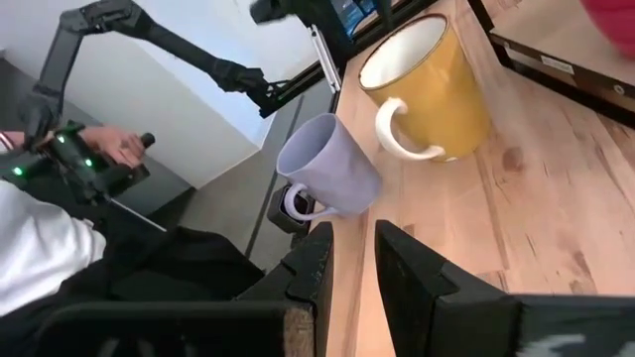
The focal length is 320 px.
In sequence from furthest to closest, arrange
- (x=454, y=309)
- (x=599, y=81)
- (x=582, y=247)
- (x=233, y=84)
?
(x=233, y=84) → (x=599, y=81) → (x=582, y=247) → (x=454, y=309)

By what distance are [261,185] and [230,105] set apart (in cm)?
100.0

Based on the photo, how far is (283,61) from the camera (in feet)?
10.588

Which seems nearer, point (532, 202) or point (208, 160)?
point (532, 202)

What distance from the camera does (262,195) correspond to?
273.1 cm

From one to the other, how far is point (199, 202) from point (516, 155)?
3785 millimetres

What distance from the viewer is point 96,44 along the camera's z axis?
2.726m

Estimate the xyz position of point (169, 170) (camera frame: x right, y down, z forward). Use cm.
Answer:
(-172.7, -10.7, 362.3)

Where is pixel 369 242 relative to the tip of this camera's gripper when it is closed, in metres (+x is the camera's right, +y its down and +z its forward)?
(0.040, 0.048, 0.232)

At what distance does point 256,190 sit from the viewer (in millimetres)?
2902

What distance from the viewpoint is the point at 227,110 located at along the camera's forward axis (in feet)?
10.704

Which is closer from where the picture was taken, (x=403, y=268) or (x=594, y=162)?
(x=403, y=268)

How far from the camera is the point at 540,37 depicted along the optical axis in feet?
0.948

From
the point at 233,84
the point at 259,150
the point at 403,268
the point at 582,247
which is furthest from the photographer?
the point at 259,150

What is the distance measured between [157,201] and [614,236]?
4.101 meters

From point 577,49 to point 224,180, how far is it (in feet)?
11.759

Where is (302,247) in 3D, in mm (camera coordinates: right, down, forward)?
(-5, 17, 83)

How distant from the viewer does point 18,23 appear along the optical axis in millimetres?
2606

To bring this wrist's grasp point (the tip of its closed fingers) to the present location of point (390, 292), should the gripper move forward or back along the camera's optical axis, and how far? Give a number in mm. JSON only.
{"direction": "back", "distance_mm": 23}

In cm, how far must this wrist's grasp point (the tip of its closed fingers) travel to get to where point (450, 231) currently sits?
20.4

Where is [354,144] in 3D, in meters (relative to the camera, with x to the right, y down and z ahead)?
(0.036, -0.039, 0.356)

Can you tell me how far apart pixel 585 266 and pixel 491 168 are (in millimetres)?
115

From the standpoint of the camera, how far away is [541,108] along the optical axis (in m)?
0.298

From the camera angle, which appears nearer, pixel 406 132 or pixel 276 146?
pixel 406 132

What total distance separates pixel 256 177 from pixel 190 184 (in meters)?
1.147

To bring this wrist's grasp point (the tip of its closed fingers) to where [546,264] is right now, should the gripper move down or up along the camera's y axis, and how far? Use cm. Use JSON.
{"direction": "down", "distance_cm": 4.0}

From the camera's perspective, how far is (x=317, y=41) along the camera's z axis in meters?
0.680
